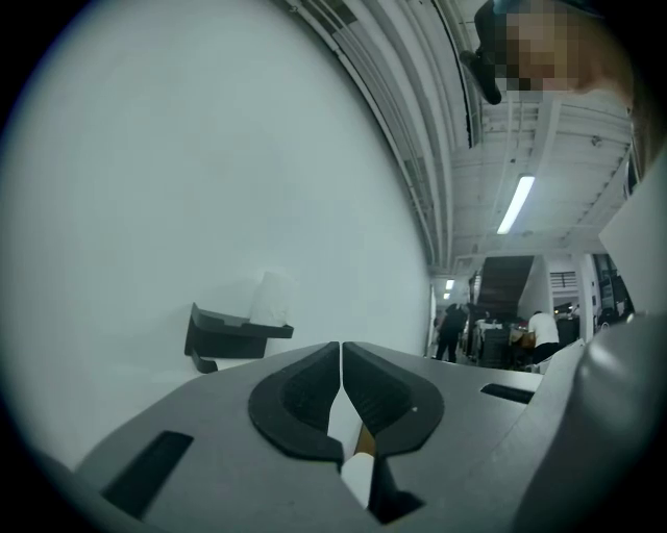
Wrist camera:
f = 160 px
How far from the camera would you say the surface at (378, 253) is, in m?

0.891 m.

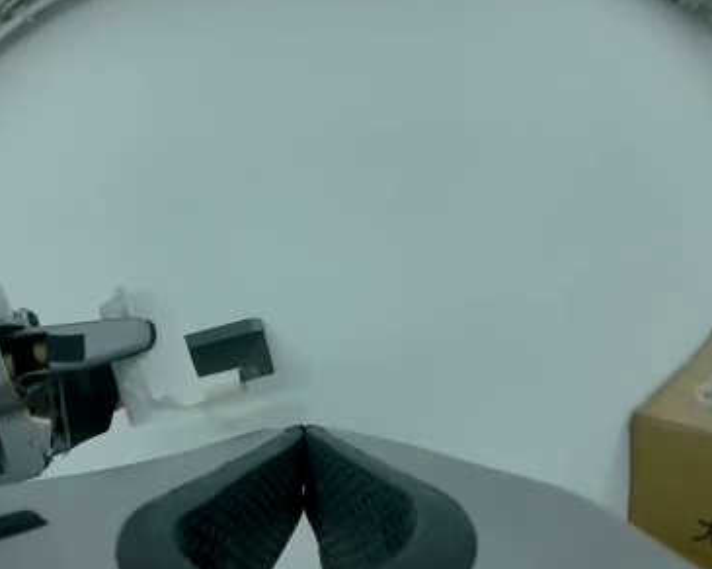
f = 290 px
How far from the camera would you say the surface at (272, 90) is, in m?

0.559 m.

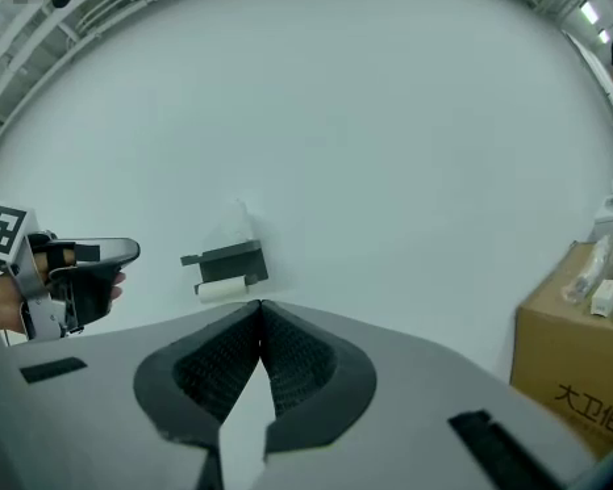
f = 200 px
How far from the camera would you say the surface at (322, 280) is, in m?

0.490 m.

